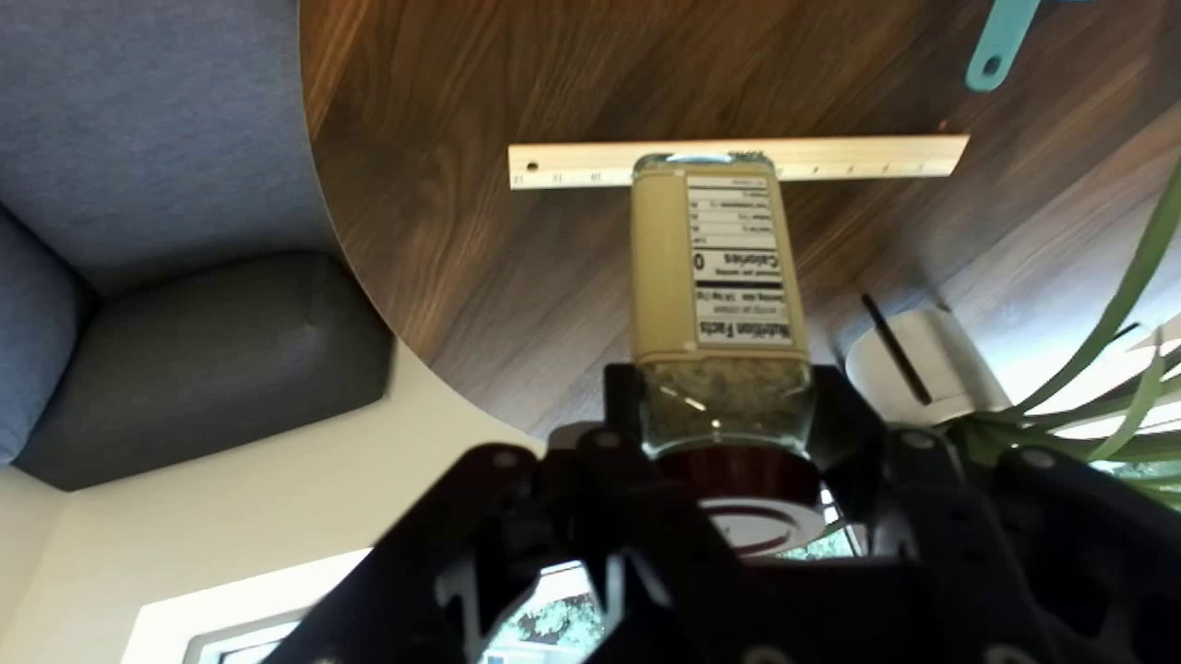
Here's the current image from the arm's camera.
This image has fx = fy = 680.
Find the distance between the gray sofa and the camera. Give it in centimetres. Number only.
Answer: 122.8
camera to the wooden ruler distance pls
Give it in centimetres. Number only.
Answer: 43.9
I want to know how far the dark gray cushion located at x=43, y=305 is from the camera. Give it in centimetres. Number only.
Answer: 111.9
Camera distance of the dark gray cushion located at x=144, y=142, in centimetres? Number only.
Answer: 102.6
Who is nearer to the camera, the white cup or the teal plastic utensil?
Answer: teal plastic utensil
